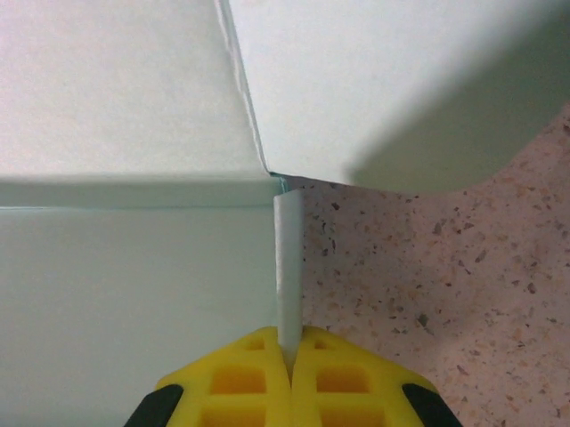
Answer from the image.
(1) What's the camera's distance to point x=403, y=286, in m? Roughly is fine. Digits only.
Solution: 0.12
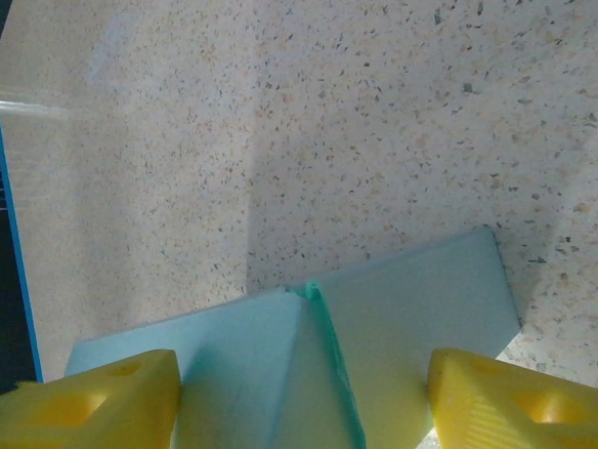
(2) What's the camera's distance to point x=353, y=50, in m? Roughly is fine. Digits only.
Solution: 0.18
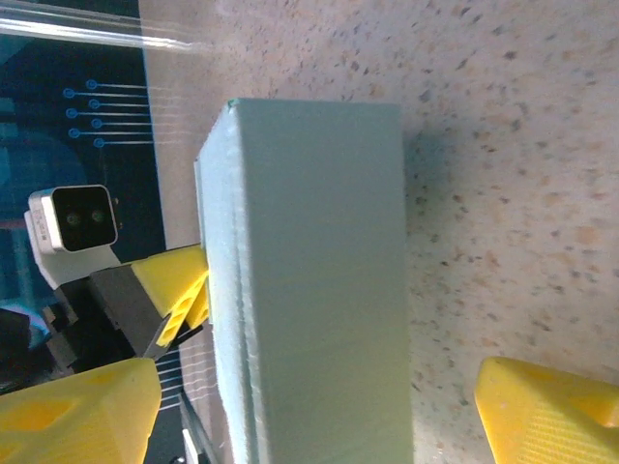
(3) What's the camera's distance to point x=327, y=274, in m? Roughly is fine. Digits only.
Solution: 0.08
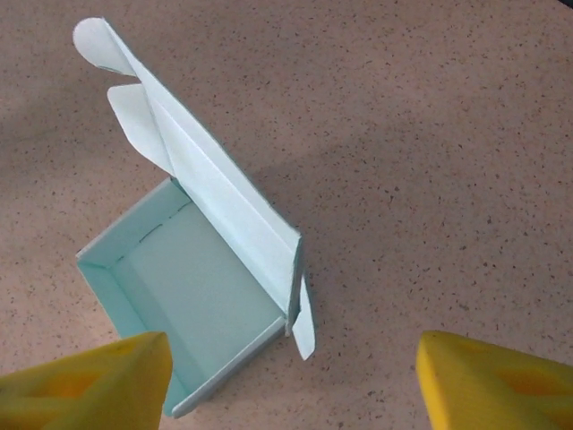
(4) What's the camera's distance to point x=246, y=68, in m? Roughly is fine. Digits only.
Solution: 0.37
